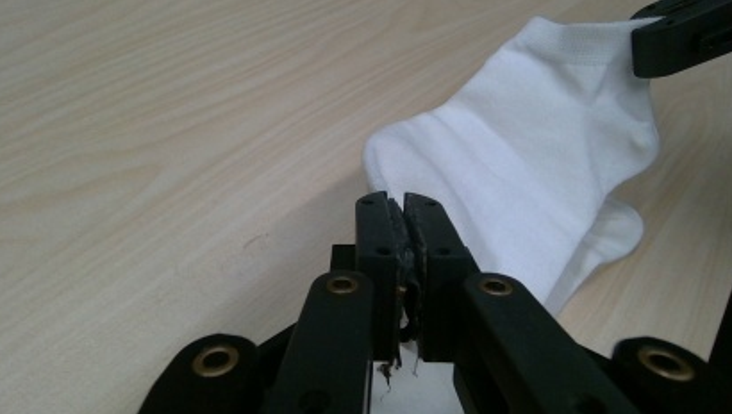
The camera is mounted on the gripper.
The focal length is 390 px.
The segment joining the surface at (x=31, y=318) and the white fabric near (x=520, y=154) has a length of 19.9 centimetres.
When the surface at (x=31, y=318) and the surface at (x=713, y=175) are compared by camera distance, the farther is the surface at (x=713, y=175).
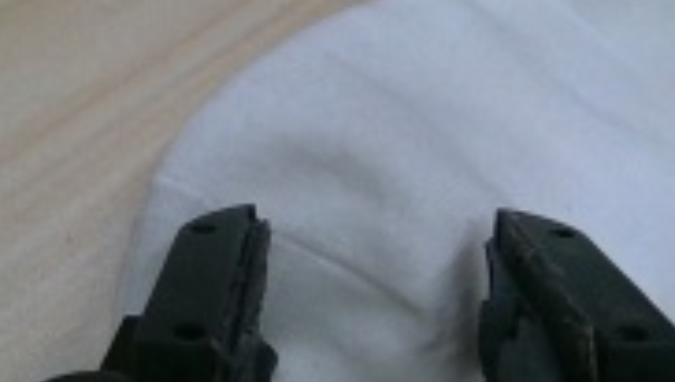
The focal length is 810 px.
The segment joining the sock near (x=561, y=105) and the surface at (x=365, y=198) has a length of 4.8 centimetres.
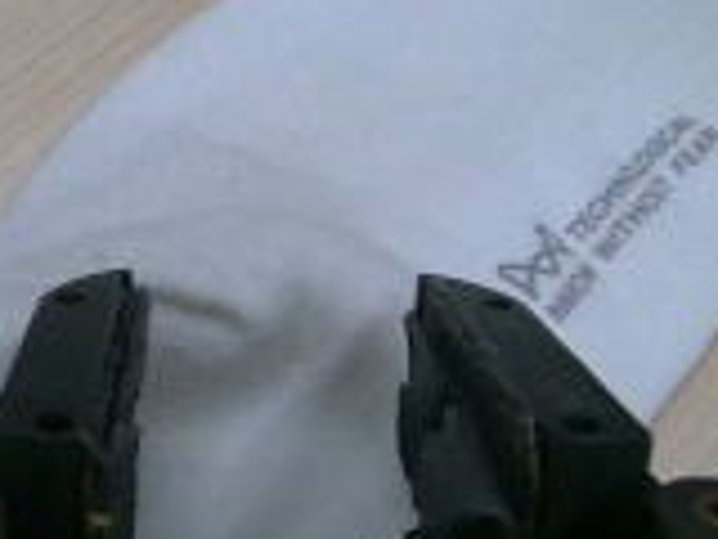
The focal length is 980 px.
The segment joining the surface at (x=433, y=267) and the flat white sock near (x=495, y=195) has a length of 1.6 centimetres.
